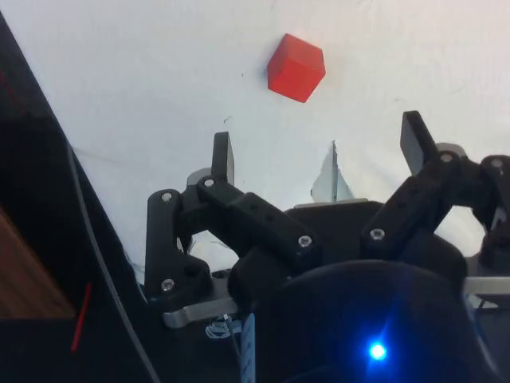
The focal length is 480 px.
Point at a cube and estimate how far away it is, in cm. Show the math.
Pixel: (296, 68)
Edges: (283, 95), (309, 43)
Apparent span = sqrt((309 - 283)^2 + (95 - 43)^2) = 58 px
Physical span: about 6.6 cm
Distance from the camera = focal length * physical span / apparent span = 480 * 6.6 / 58 = 54.6 cm
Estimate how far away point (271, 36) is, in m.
0.565
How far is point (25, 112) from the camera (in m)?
1.401
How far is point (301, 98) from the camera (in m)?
0.570
